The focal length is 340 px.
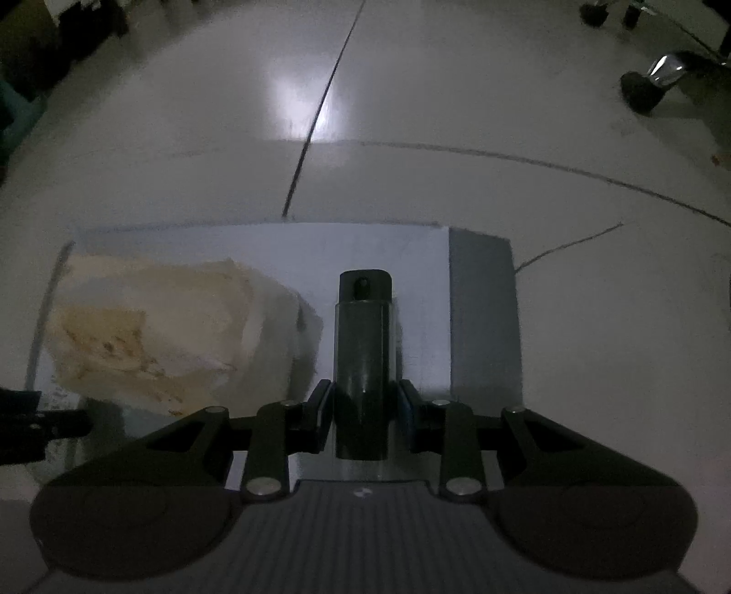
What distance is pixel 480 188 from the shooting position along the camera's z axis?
241mm

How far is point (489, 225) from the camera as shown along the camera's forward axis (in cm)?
22.9

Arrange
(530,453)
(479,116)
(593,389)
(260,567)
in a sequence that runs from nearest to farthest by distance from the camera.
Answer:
(260,567) < (530,453) < (593,389) < (479,116)

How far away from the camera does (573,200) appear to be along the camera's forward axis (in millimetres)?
234

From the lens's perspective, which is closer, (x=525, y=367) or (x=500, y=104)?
(x=525, y=367)

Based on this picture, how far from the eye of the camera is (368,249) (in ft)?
0.71

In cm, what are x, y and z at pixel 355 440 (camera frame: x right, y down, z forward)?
(-0.6, 4.8, 12.4)

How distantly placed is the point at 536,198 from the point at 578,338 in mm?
116

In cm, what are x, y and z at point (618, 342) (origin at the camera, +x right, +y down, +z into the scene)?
(17.4, 1.9, 19.2)

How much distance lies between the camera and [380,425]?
0.13 metres

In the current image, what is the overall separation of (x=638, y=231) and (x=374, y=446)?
27.9 centimetres

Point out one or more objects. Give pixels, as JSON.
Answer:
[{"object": "dark cylinder", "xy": [364, 338]}]

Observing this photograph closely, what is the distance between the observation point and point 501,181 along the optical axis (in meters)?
0.24

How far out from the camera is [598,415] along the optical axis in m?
0.18

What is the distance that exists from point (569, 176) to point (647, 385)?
0.608 ft

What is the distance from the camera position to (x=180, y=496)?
4.9 cm

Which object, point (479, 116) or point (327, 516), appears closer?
point (327, 516)

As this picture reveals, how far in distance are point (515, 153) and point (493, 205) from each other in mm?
69
